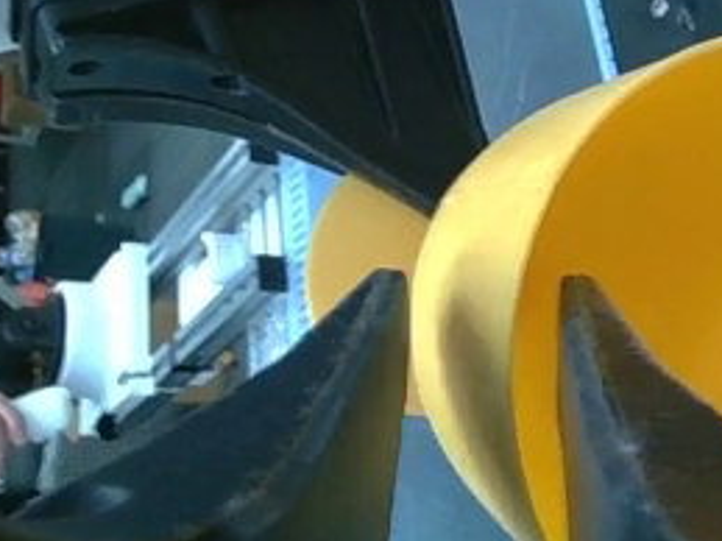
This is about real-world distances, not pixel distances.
From pixel (132, 324) to pixel (503, 171) it is 94.3 centimeters.
The z-distance from the camera to pixel (18, 46) is 27.0 centimeters.
The straight-line distance between pixel (199, 26) and pixel (18, 46) is 4.5 centimeters.
The distance from the camera to pixel (18, 191) is 609.6 centimeters.
The camera is separated from pixel (199, 26) by 25.9 centimeters.
Pixel (177, 361) sits 100.4 centimeters from the camera.
